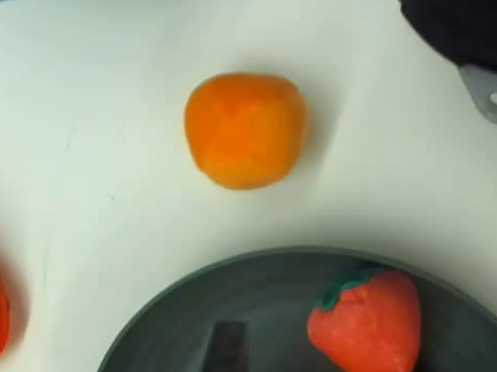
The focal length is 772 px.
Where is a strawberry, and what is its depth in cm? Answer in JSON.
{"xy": [377, 332], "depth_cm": 34.7}
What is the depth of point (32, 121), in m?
0.39
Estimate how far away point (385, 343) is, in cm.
34.7
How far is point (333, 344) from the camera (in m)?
0.35
